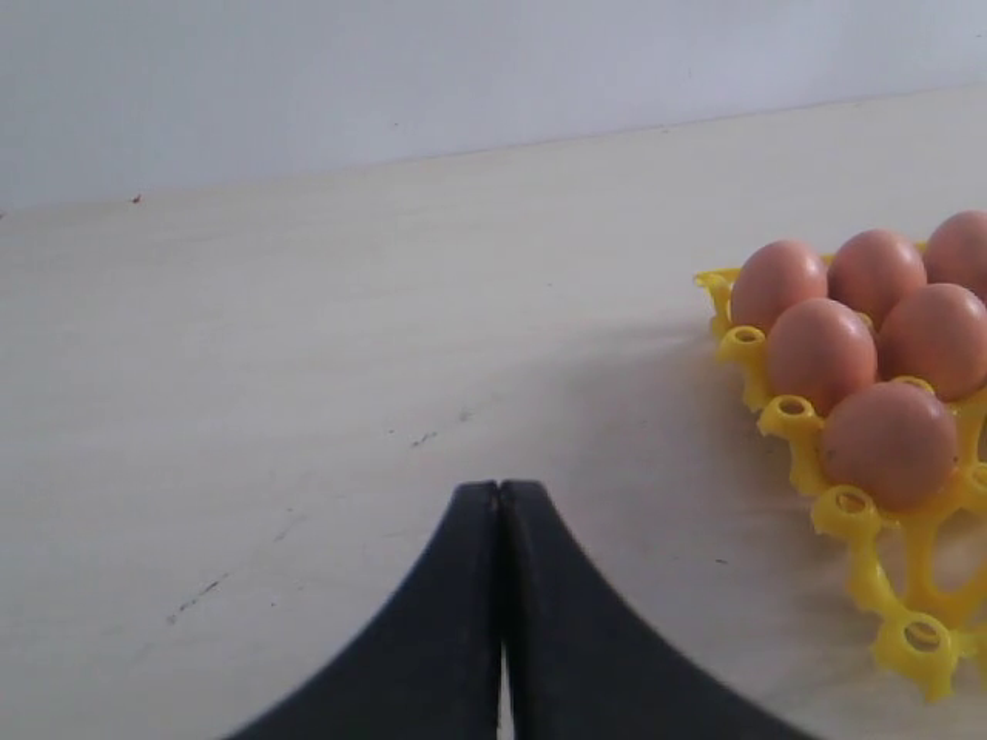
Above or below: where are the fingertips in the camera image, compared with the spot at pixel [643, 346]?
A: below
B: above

A

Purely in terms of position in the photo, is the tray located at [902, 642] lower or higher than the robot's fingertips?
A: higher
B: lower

B

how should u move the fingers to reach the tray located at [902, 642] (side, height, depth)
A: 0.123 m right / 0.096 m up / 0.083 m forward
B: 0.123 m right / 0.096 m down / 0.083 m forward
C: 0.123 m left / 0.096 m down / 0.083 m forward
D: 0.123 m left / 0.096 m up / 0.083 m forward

B

